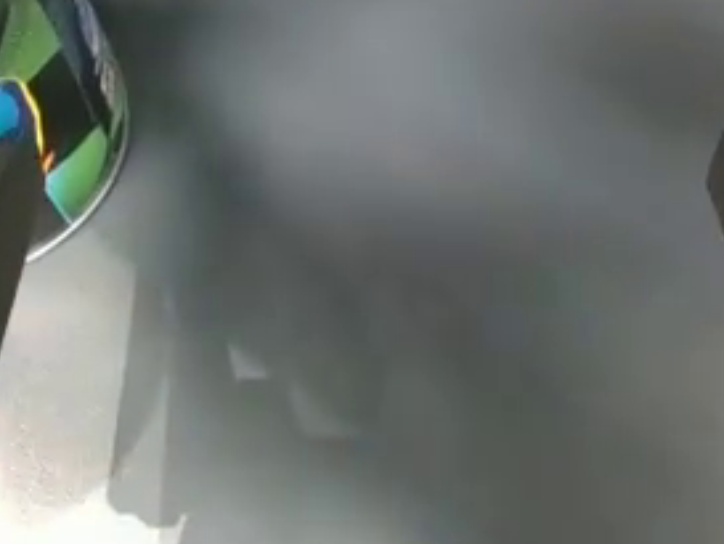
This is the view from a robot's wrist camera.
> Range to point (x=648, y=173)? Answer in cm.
It's 19.9 centimetres away.
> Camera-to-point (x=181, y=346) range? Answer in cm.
I'd say 17.2 centimetres.
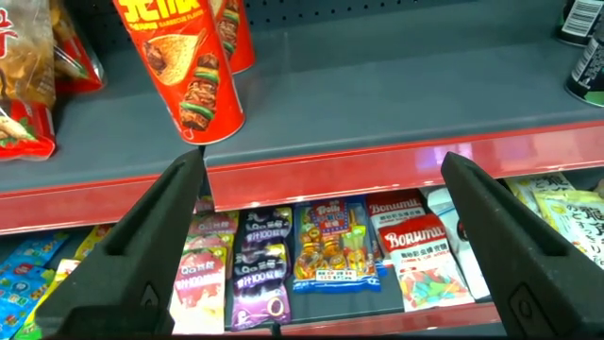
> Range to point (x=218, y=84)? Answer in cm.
It's 24.5 centimetres away.
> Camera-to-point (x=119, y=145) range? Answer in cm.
I'd say 28.4 centimetres.
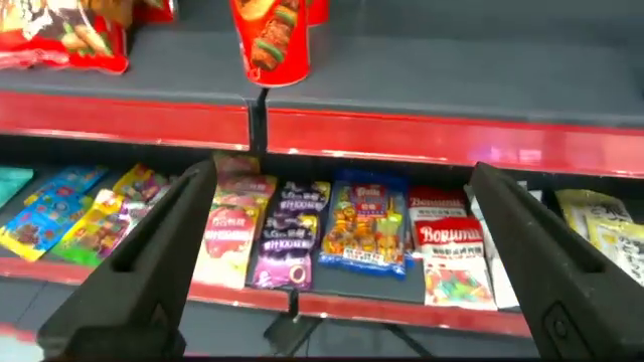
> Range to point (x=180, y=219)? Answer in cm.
It's 9.4 centimetres away.
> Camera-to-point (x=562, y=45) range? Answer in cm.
I'd say 35.6 centimetres.
